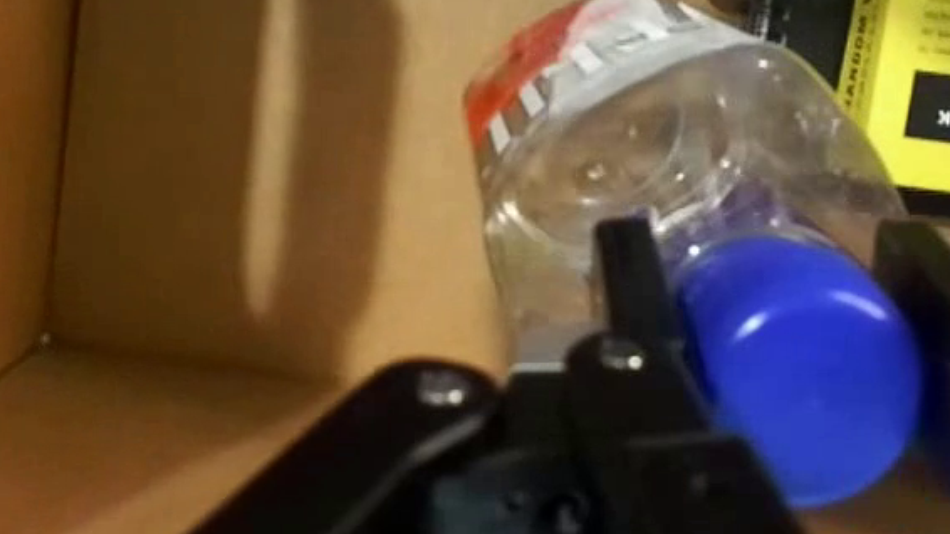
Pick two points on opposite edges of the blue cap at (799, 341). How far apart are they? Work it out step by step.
Real size ≈ 3.4 cm
Edges: (765, 238), (851, 496)
Apparent size = √((851 − 765)² + (496 − 238)²) = 272 px
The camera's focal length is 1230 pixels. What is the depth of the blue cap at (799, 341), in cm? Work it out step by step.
Distance = focal length × real size / apparent size = 1230 × 3.4 / 272 = 15.4 cm
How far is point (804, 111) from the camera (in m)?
0.199
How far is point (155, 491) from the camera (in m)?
0.310
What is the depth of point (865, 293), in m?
0.153
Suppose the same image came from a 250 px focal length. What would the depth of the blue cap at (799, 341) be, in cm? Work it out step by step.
Distance = focal length × real size / apparent size = 250 × 3.4 / 272 = 3.1 cm
